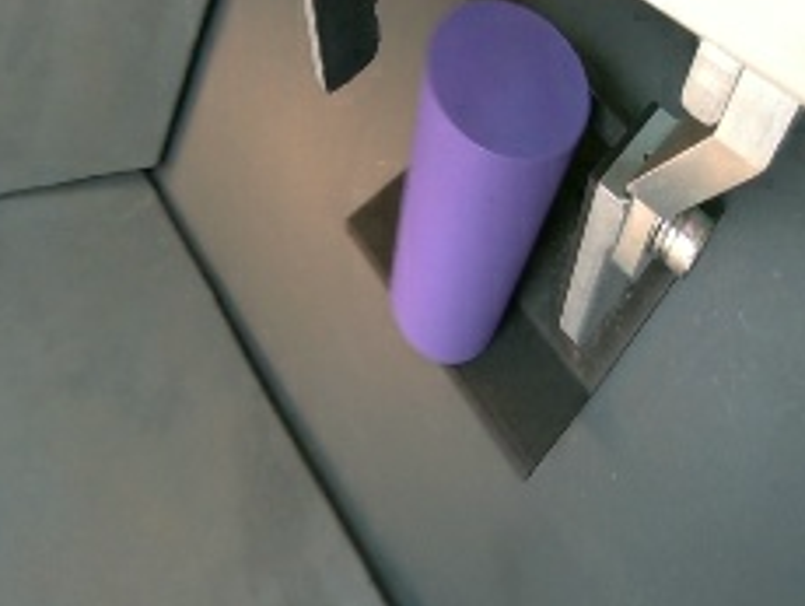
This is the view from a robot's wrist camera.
Q1. Camera distance of the smooth purple cylinder?
A1. It's about 15.6 centimetres away.

Q2. What's the minimum gripper opening that fits around the smooth purple cylinder?
A2. The smooth purple cylinder: about 4.5 centimetres.

